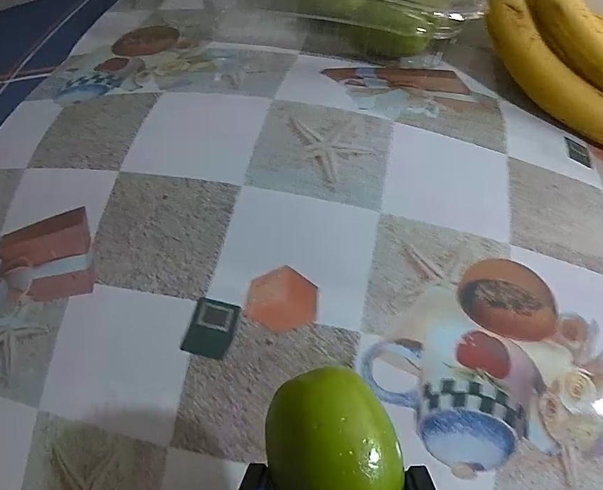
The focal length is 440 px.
depth to point x=266, y=133: 22.2 cm.
point x=286, y=192 distance from viewpoint: 20.5 cm.
which farther point x=108, y=486 or point x=331, y=213: Point x=331, y=213.
depth diff point x=396, y=75 - point x=463, y=389: 9.8 cm.
camera-to-point x=156, y=268 distance: 18.5 cm.
